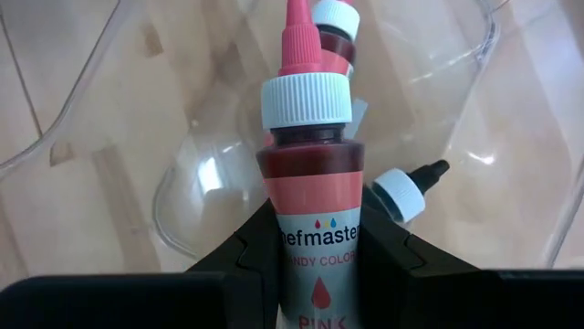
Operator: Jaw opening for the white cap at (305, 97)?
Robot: 0.013 metres
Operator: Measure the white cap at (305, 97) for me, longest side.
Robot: 0.025 metres
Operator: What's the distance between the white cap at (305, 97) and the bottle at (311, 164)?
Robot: 0.017 metres
